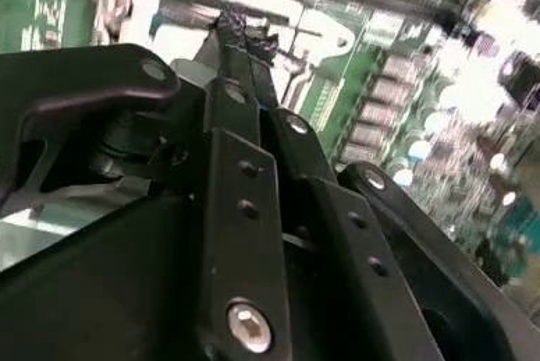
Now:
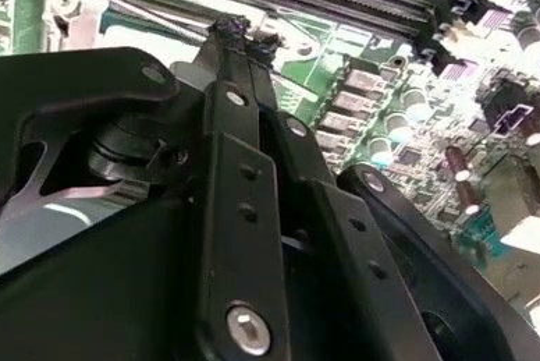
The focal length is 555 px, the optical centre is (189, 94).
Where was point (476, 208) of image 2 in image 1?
[513, 196]
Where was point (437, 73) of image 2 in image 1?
[471, 44]
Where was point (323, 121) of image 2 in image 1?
[361, 115]
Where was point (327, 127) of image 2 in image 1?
[365, 121]
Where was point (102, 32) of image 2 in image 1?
[151, 35]
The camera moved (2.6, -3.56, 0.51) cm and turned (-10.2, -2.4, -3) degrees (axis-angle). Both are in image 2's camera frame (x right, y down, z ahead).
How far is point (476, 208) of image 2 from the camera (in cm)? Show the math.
Match in image 1: (513, 196)
Lens distortion: small
With the camera's turn undone = (513, 196) rotated by (10.2, 2.4, 3) degrees = (535, 115)
Parallax in y = 115 - 208 = -93 px
Pixels from centre = 115 - 94 = 21 px
Depth = (focal length * move down - pixels from centre * move ahead) / parallax = (555 * (-3.56) - 21 * 0.51) / (-93) = (-1975.8 - 10.71) / (-93) = -1986.51 / (-93) = 21.4 cm
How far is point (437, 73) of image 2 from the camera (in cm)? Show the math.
Match in image 1: (471, 44)
Lens distortion: small
With the camera's turn undone = (471, 44) rotated by (10.2, 2.4, 3) degrees = (515, -44)
Parallax in y = -44 - 73 = -117 px
Pixels from centre = -44 - 94 = -138 px
Depth = (focal length * move down - pixels from centre * move ahead) / parallax = (555 * (-3.56) - (-138) * 0.51) / (-117) = (-1975.8 - (-70.38)) / (-117) = -1905.42 / (-117) = 16.3 cm
